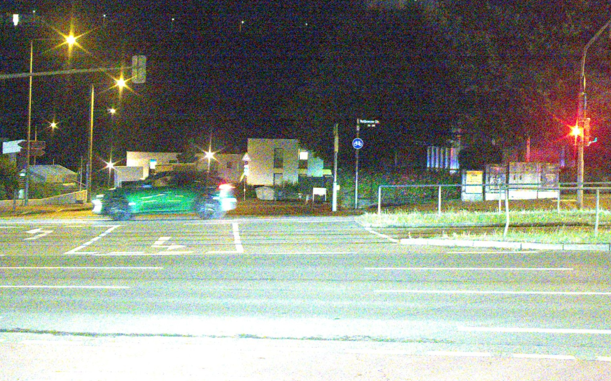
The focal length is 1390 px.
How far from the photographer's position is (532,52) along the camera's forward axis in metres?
52.1

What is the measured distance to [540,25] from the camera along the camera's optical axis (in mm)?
51805

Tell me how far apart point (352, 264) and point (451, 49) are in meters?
39.5

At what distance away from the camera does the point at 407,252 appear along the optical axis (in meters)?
23.7

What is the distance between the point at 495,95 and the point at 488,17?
3.19m

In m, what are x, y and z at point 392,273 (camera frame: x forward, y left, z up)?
(19.56, -1.23, -1.17)

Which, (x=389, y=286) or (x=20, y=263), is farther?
(x=20, y=263)

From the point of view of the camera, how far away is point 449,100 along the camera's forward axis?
54.2 m

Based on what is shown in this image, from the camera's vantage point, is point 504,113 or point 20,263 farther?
point 504,113

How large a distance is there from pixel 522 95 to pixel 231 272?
34770mm

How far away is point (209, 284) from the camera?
17.9m

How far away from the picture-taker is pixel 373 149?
198ft

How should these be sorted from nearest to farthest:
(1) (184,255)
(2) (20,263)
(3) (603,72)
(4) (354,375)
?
1. (4) (354,375)
2. (2) (20,263)
3. (1) (184,255)
4. (3) (603,72)

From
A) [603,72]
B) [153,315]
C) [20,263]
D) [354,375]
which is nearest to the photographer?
[354,375]

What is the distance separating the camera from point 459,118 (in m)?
58.5

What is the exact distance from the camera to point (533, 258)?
22.1 m

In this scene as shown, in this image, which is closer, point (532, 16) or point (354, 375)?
point (354, 375)

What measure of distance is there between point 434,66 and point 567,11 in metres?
7.65

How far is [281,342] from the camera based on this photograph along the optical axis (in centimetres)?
1248

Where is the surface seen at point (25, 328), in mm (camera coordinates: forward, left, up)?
(13071, 2634, -1294)

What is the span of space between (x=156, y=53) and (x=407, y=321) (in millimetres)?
39770

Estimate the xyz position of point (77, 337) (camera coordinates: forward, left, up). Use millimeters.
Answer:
(12558, 2059, -1320)

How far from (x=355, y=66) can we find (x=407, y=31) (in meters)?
2.67
